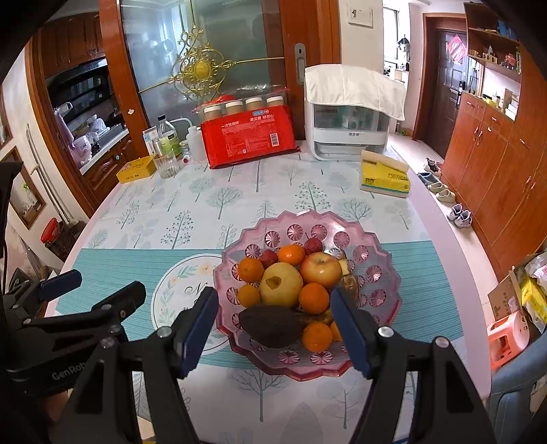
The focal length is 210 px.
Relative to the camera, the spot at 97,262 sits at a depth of 17in.
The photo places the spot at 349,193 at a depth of 20in.
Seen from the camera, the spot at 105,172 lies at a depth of 48in.
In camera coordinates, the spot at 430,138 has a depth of 87in.
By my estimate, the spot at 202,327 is 3in from the camera.
